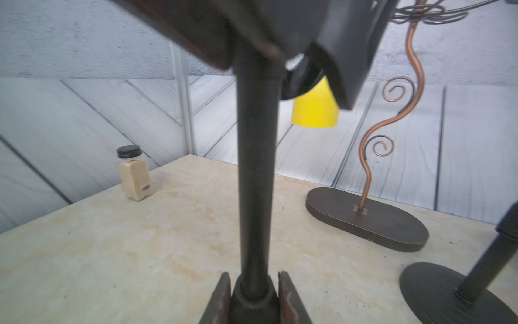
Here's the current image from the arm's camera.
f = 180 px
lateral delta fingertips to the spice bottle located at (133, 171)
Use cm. 25.1 left
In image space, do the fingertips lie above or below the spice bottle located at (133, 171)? below
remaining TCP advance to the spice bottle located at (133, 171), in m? 0.266
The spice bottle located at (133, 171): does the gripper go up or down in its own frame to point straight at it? down
